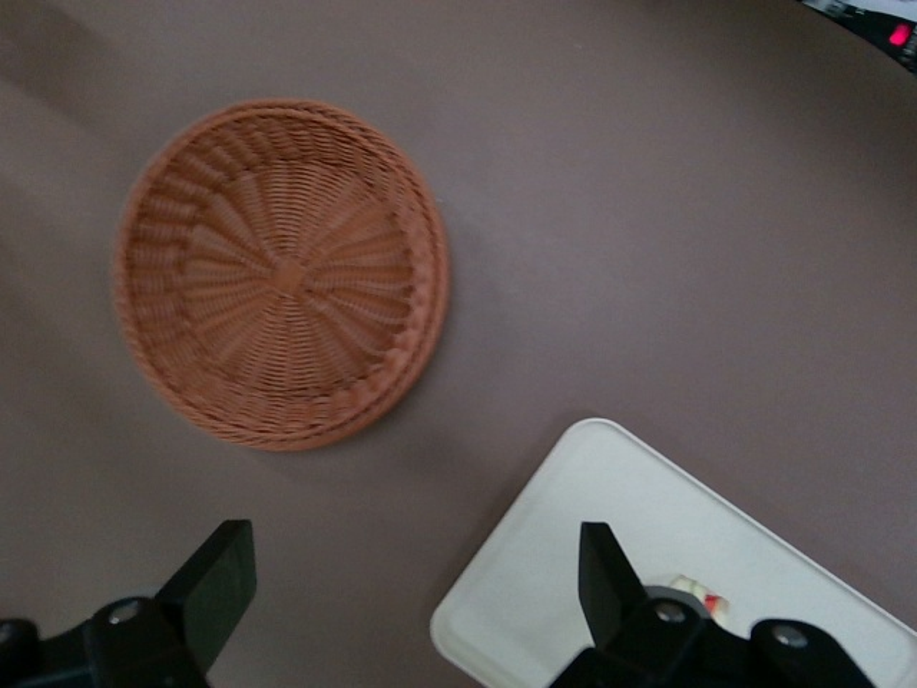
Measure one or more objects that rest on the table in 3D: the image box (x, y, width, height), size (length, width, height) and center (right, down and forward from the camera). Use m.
- brown wicker basket: [116, 100, 332, 350], [0.281, 0.279, 0.060], [-0.149, -0.056, 0.489] m

